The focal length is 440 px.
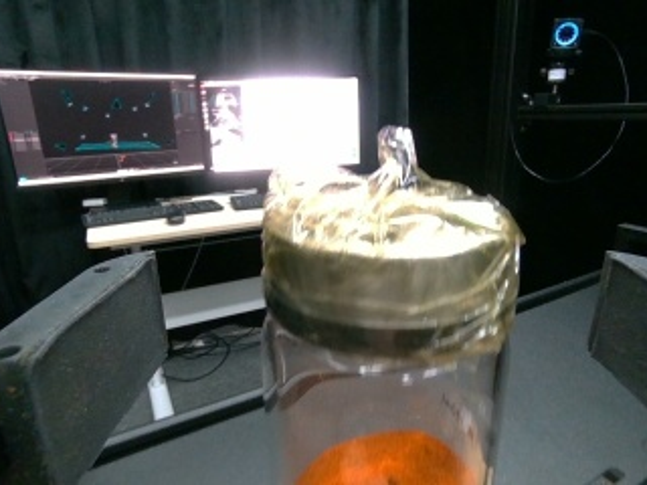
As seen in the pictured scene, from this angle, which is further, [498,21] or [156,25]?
[156,25]

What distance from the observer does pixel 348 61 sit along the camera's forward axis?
2401 millimetres

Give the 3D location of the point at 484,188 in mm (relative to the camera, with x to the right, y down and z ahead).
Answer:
(445, -148, 1207)

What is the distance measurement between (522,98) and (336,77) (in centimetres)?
81.5

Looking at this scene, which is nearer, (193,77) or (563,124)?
(563,124)

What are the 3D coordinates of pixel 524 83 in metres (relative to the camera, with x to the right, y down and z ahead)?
(0.508, -0.401, 1.094)

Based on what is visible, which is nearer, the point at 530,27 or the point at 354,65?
the point at 530,27

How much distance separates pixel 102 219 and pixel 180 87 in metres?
0.553

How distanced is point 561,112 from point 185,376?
5.148 ft

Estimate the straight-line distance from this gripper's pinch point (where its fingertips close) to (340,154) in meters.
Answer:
1.725

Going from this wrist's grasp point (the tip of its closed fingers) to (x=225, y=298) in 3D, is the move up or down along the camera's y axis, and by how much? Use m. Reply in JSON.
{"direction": "down", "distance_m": 0.184}

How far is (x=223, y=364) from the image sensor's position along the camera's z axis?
5.993 ft

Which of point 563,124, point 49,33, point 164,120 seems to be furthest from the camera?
point 49,33

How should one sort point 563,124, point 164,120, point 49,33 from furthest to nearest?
point 49,33
point 164,120
point 563,124

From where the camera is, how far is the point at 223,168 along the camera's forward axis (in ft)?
5.370

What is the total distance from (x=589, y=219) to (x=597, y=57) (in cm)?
37.7

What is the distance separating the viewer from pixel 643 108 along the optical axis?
0.851 metres

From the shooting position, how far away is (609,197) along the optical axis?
38.84 inches

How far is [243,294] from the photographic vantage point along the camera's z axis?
1.551m

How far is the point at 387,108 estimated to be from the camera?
2.262 m

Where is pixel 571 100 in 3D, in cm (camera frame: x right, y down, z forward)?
(61.6, -35.5, 107.5)

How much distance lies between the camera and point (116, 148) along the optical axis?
1.489 m

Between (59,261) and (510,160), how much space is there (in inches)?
62.02

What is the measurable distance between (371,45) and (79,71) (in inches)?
54.17

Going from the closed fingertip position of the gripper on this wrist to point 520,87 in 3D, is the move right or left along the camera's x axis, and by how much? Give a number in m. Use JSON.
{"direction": "right", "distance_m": 0.486}

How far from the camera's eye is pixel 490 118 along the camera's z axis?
115.1 centimetres

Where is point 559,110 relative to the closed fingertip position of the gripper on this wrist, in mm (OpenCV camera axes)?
(545, -321, 909)
